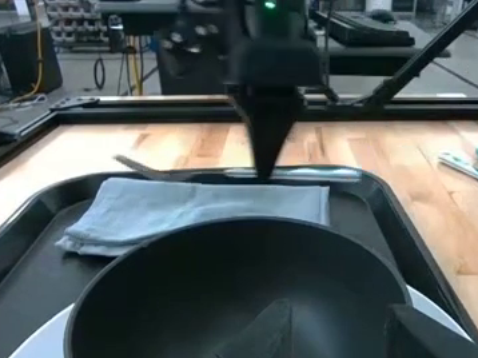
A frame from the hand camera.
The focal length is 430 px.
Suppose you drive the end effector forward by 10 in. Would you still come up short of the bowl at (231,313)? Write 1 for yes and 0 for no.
0
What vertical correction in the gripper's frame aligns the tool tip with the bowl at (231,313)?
down 3.0 in
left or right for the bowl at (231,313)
left
